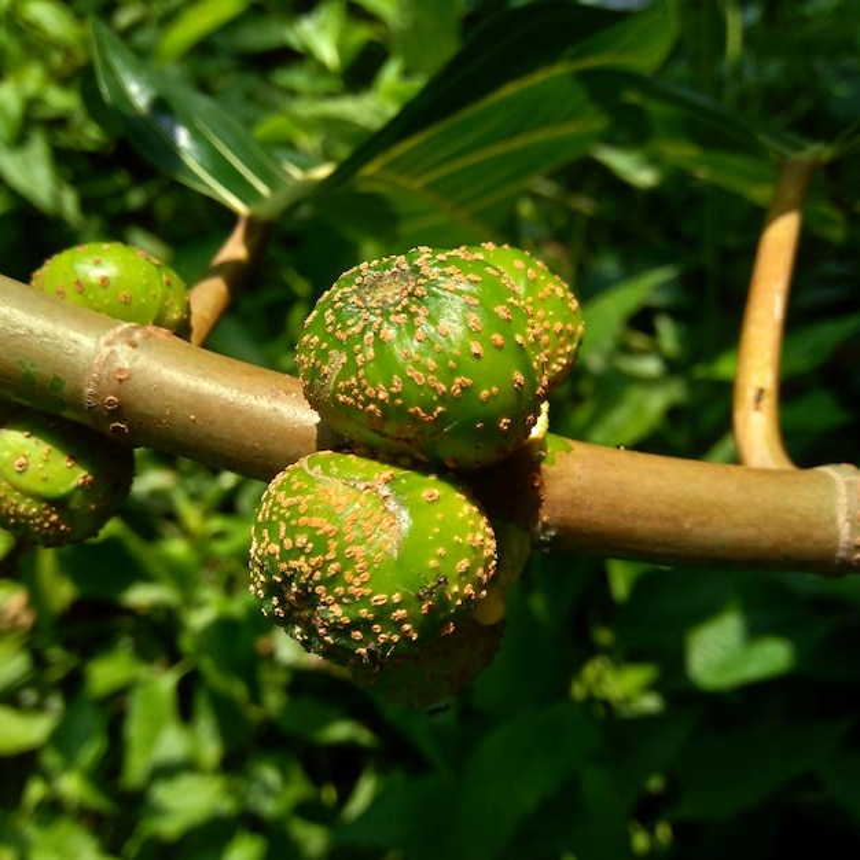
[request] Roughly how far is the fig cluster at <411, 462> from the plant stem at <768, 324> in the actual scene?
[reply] Roughly 5.5cm in a straight line.
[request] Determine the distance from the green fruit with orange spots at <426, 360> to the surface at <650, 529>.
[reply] About 2.9cm.
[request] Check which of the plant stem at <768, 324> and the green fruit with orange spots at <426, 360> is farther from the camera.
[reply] Farther: the plant stem
